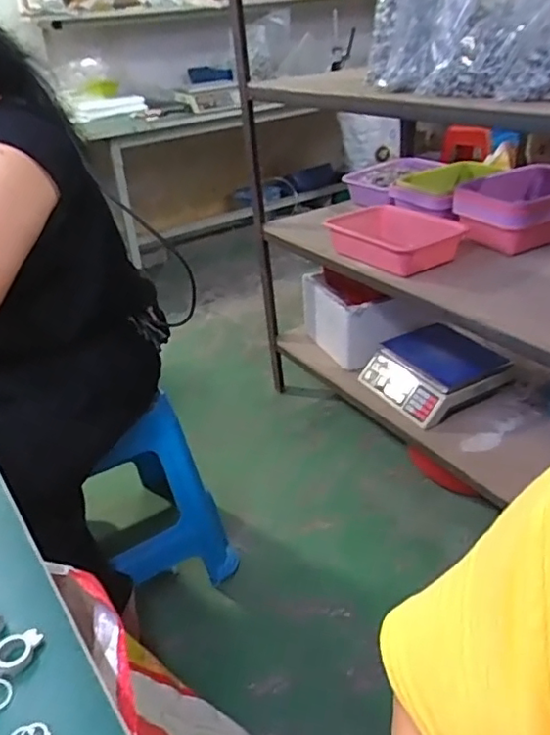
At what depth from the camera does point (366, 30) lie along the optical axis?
2.244m

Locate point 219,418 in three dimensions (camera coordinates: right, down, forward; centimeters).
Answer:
(-16.7, 15.5, 173.1)

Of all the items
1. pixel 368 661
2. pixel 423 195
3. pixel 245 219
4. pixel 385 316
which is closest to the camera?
pixel 368 661

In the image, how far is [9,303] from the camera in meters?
0.852

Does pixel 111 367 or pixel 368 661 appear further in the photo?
pixel 368 661

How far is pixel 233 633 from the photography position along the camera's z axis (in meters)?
1.179

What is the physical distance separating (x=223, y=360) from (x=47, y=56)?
1.560m

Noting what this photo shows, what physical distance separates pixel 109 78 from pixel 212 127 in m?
0.587

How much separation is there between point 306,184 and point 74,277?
2.087 meters

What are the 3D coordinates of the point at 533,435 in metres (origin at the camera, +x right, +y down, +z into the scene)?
(0.586, 0.154, 1.297)

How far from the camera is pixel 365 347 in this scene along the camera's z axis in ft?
4.959

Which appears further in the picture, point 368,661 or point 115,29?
point 115,29

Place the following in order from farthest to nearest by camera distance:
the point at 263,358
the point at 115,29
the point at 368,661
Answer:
the point at 115,29, the point at 263,358, the point at 368,661

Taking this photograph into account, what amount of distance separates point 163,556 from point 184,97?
1.862 metres

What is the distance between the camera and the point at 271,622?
120.0 centimetres

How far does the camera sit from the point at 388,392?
1.450 metres

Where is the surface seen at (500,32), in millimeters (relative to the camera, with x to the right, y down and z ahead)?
(320, -474, 813)

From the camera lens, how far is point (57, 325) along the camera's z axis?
91.3cm

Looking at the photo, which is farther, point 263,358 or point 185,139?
point 185,139

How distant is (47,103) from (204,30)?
169.8 centimetres

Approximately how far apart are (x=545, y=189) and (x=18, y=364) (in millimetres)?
1114

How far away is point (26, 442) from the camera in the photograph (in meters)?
0.947

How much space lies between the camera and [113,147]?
221.3 centimetres
